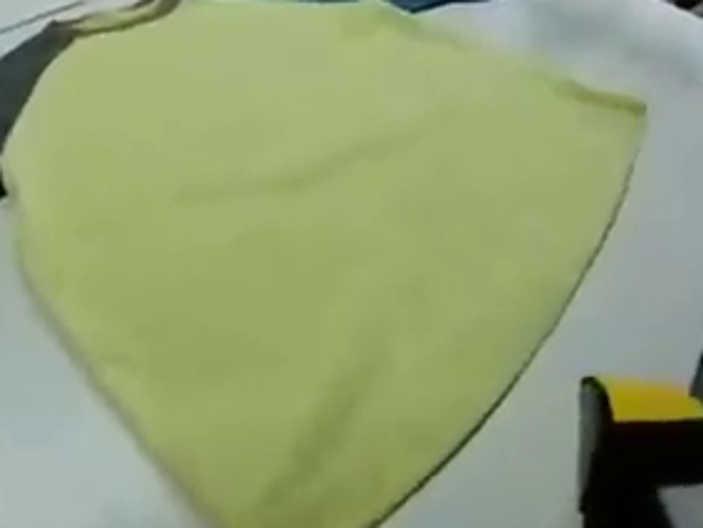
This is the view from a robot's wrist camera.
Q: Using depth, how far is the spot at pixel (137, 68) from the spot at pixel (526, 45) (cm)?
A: 32.4 centimetres.
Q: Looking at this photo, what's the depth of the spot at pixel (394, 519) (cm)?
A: 16.1 centimetres.
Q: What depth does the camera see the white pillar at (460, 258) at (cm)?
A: Not in frame.
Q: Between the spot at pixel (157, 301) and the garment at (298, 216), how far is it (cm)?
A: 7.9 centimetres.
